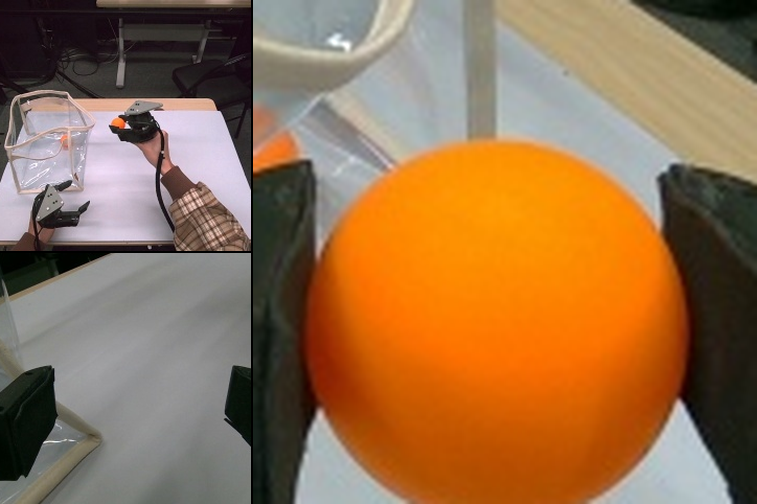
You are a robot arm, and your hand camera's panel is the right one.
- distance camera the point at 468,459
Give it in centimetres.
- 8.5 centimetres
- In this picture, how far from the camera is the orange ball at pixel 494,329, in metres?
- 0.083 metres
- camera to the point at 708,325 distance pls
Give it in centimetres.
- 9.1 centimetres
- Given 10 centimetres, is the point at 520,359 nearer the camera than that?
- yep
